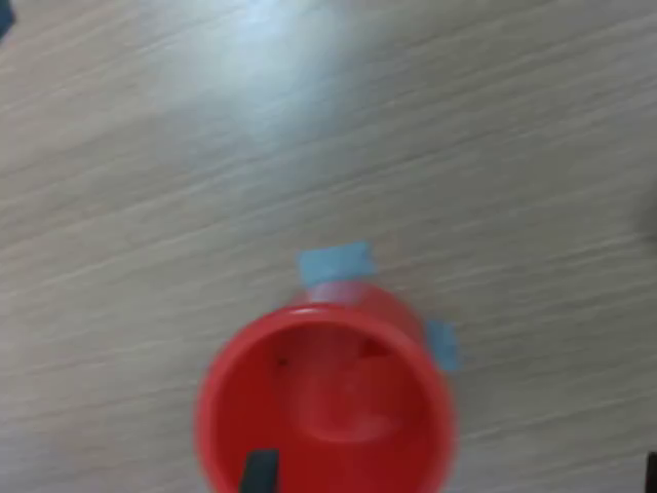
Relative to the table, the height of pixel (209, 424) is 8 centimeters.
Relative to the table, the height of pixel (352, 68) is 0 centimeters.
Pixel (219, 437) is 7 centimeters above the table.
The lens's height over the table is 28 centimeters.
